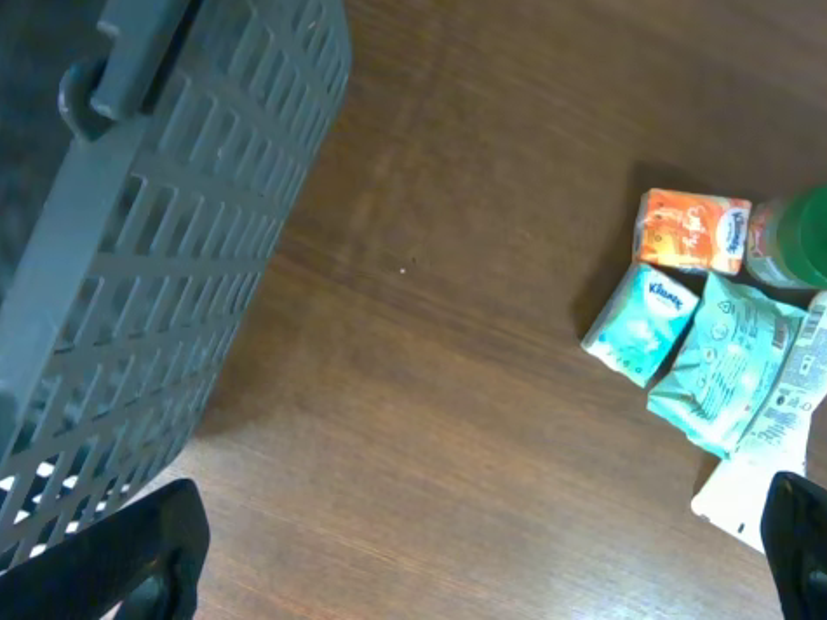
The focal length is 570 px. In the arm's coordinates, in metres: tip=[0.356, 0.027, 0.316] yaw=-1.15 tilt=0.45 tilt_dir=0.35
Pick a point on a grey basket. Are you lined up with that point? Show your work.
Grey basket: pixel (91, 373)
Where the gripper would land: (474, 348)
Offset right in the picture ~ -0.146 m
Offset up in the picture ~ 0.006 m, ignoring height (the point only appears below the landing spot because of the viewpoint)
Picture right, in the arm's axes = (cos(yaw), sin(yaw)) = (cos(-1.15), sin(-1.15)) = (0.408, -0.913)
Picture up, in the arm's axes = (-sin(yaw), cos(yaw)) = (0.913, 0.408)
Move = offset right * picture right + offset up * picture up = -0.146 * (0.408, -0.913) + 0.006 * (0.913, 0.408) = (-0.054, 0.136) m
Target = tip + move = (0.356, 0.027) + (-0.054, 0.136) = (0.302, 0.163) m
Distance to move = sqrt((-0.054)**2 + 0.136**2) = 0.146 m
Lined up (within 0.02 m)? 0.146 >= 0.02, so no
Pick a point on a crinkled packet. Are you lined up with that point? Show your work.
Crinkled packet: pixel (709, 394)
Where the gripper would land: (474, 348)
Offset right in the picture ~ 0.159 m
Offset up in the picture ~ -0.026 m
Picture right, in the arm's axes = (cos(yaw), sin(yaw)) = (cos(-1.15), sin(-1.15)) = (0.408, -0.913)
Picture up, in the arm's axes = (-sin(yaw), cos(yaw)) = (0.913, 0.408)
Move = offset right * picture right + offset up * picture up = 0.159 * (0.408, -0.913) + (-0.026) * (0.913, 0.408) = (0.041, -0.156) m
Target = tip + move = (0.356, 0.027) + (0.041, -0.156) = (0.397, -0.129) m
Distance to move = sqrt(0.041**2 + (-0.156)**2) = 0.161 m
Lined up (within 0.02 m)? 0.161 >= 0.02, so no
